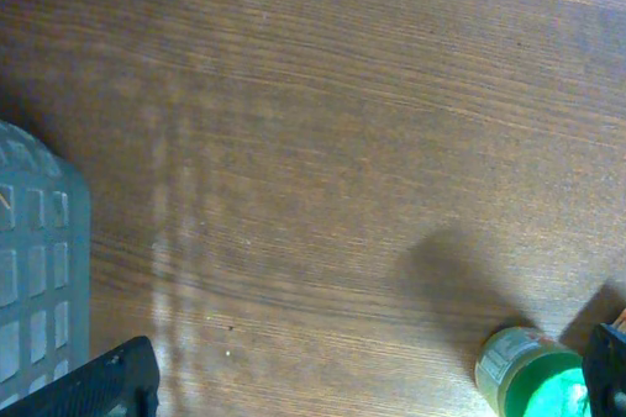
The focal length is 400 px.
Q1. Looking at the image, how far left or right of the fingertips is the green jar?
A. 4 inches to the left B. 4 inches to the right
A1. B.

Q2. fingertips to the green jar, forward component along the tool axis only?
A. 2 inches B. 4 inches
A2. B.

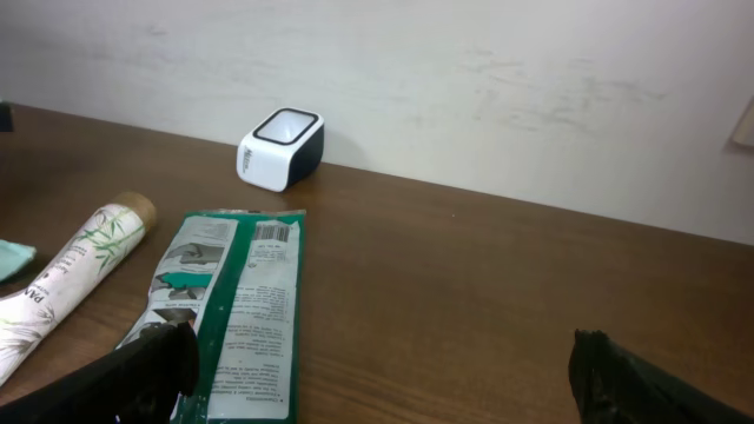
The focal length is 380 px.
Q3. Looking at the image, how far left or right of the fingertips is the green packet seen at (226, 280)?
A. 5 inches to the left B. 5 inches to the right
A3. A.

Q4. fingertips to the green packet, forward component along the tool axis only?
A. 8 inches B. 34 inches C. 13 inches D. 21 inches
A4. A.

